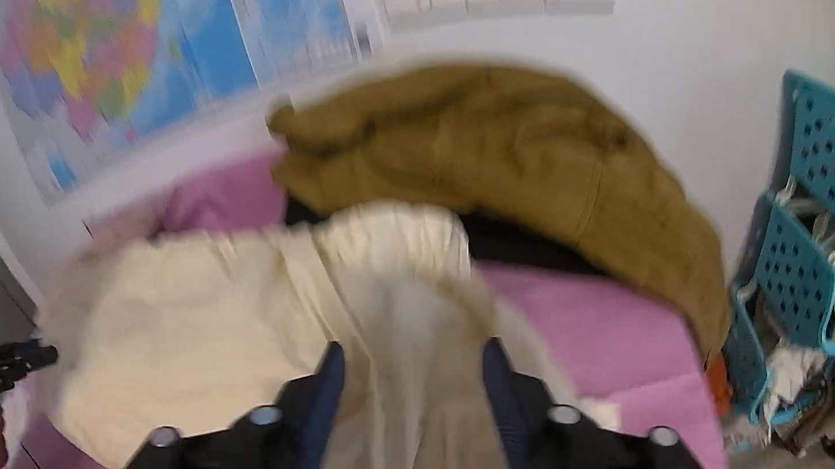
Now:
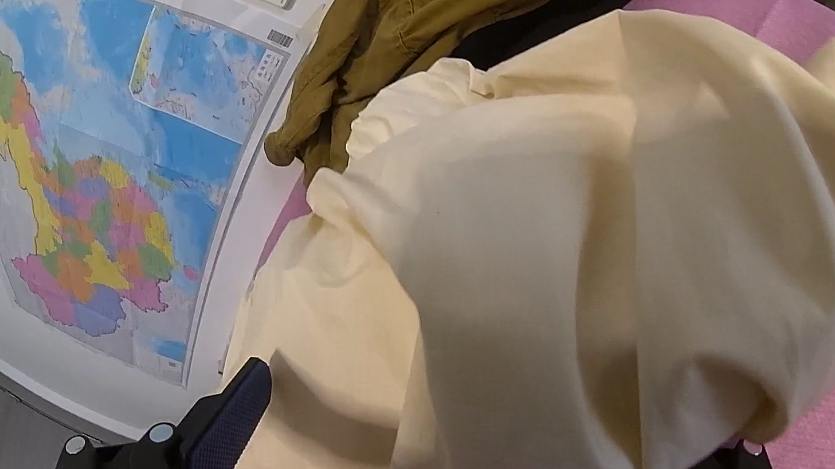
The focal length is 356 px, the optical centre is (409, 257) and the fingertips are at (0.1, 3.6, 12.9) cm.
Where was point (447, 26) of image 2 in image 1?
[481, 195]
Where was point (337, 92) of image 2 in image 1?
[363, 134]
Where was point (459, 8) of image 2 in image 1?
[495, 198]
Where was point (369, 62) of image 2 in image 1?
[404, 147]
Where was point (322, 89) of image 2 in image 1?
[353, 121]
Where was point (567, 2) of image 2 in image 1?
[556, 252]
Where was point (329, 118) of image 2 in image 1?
[336, 150]
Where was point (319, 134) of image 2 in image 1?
[318, 150]
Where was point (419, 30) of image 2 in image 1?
[458, 177]
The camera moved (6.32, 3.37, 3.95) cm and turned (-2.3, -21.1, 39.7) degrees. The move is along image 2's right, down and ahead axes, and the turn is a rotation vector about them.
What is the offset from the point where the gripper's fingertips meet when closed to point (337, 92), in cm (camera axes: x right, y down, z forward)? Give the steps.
Match in image 1: (363, 134)
Lens distortion: noticeable, but triangulation still works here
Without the rotation = (363, 134) rotated by (2.3, 21.1, -39.7) degrees = (412, 136)
Shift in x = 412 - 337 = 75 px
Pixels from centre = 412 - 409 = 3 px
Depth = (focal length · move right - pixels from centre · move ahead) / shift = (356 · 6.32 - 3 · 3.95) / 75 = (2249.92 - 11.85) / 75 = 2238.07 / 75 = 29.8 cm
Right of the camera ≈ -6.6 cm
Down from the camera ≈ -15.2 cm
Offset = (right, down, depth) - fingertips = (-6.6, -15.2, 29.8) - (0.1, 3.6, 12.9) = (-6.7, -18.8, 16.9) cm
Between the fingers? no
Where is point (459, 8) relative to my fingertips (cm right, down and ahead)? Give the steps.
Match in image 1: (495, 198)
Lens distortion: too large to triangulate
Estimated depth ≈ 16.4 cm
Right of the camera ≈ 2.8 cm
Down from the camera ≈ -14.1 cm
Offset = (right, down, depth) - fingertips = (2.8, -14.1, 16.4) - (0.1, 3.6, 12.9) = (2.7, -17.7, 3.5) cm
Between the fingers? no
